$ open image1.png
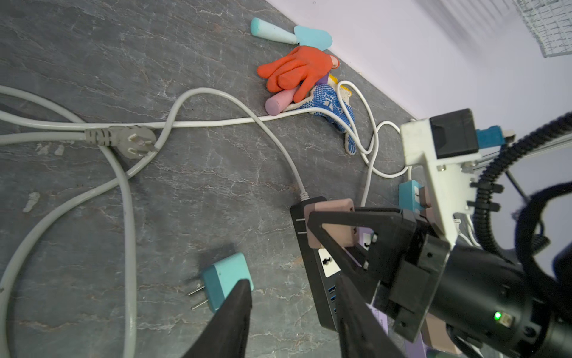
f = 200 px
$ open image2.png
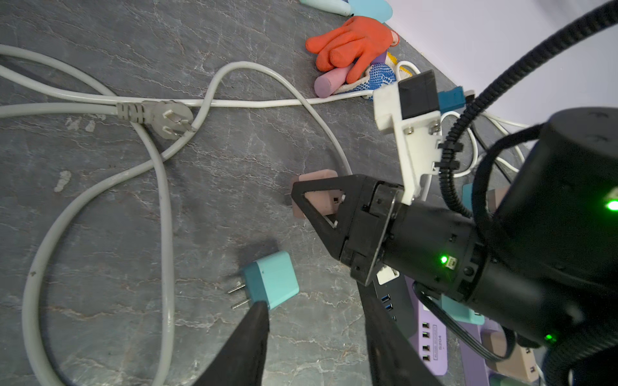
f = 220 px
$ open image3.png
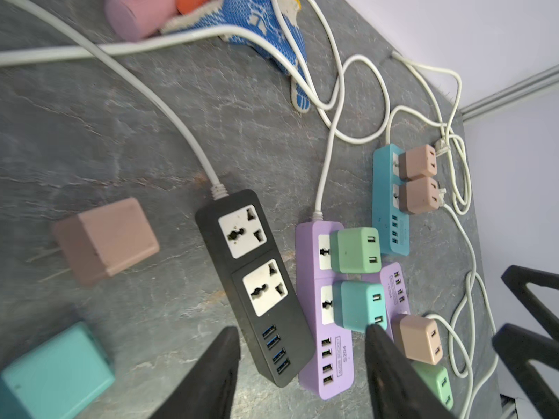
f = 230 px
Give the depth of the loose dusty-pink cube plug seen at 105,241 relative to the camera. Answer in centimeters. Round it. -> 16 centimeters
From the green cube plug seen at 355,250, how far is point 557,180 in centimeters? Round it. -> 66 centimeters
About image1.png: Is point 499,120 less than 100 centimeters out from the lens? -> yes
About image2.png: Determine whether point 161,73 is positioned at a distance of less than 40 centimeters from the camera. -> yes
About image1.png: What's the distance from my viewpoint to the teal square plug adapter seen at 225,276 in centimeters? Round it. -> 21 centimeters
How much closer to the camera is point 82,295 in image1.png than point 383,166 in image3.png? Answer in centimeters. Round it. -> 18 centimeters
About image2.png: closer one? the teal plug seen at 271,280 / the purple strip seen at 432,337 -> the teal plug
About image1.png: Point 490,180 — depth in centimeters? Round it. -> 14 centimeters
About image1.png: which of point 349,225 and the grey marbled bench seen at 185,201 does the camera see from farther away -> the grey marbled bench seen at 185,201
